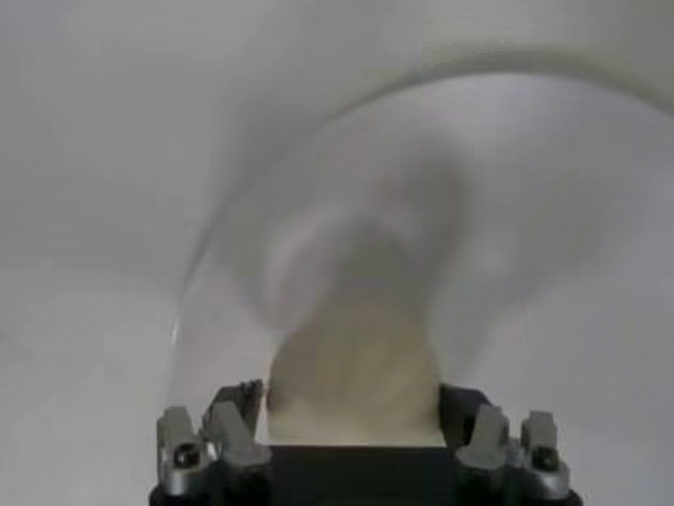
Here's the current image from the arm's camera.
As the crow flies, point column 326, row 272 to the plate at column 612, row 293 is 14 centimeters.
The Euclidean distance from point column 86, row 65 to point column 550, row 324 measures 26 centimeters.
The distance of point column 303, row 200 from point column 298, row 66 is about 7 centimeters.
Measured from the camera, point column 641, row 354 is 27 centimeters away.
